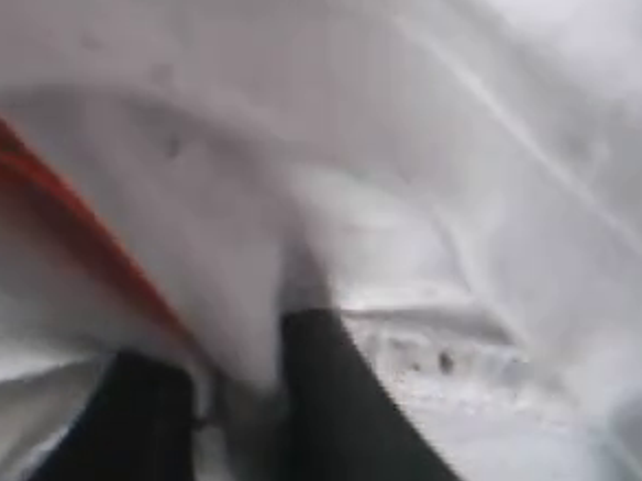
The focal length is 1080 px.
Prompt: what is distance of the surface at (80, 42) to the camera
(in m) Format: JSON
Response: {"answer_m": 0.097}

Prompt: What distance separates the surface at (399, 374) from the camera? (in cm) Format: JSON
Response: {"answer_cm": 12.5}

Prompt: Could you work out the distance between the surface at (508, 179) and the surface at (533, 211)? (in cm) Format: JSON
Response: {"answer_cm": 0.5}

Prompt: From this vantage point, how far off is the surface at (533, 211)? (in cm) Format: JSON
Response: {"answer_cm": 11.9}

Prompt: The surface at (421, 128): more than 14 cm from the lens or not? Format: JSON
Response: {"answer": false}

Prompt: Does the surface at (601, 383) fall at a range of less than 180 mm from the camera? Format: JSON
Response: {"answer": true}

